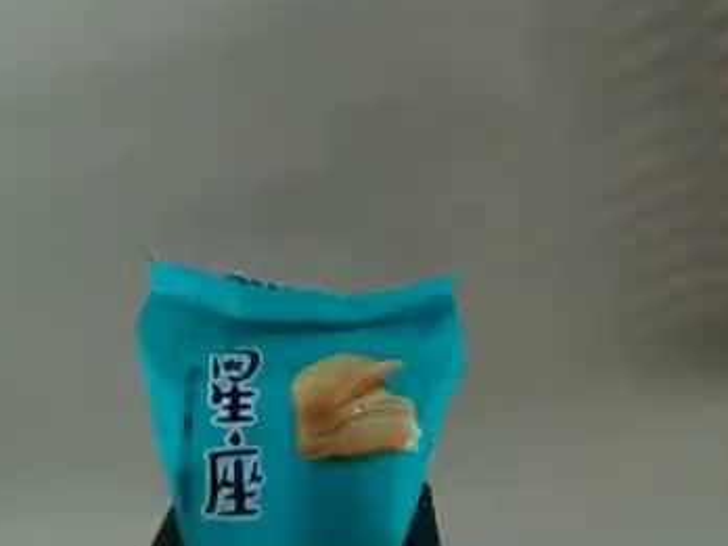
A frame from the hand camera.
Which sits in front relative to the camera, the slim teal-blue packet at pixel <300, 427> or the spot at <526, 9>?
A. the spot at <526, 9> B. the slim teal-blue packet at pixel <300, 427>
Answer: B.
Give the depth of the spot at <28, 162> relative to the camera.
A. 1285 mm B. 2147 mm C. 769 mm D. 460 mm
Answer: D.
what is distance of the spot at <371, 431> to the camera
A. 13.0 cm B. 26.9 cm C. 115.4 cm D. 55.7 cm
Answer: A.
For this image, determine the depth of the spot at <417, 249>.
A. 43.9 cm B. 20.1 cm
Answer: A.
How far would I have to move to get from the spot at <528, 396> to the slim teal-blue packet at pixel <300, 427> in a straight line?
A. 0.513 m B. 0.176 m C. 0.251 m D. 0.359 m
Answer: D.
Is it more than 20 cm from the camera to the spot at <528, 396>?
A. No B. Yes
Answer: B.
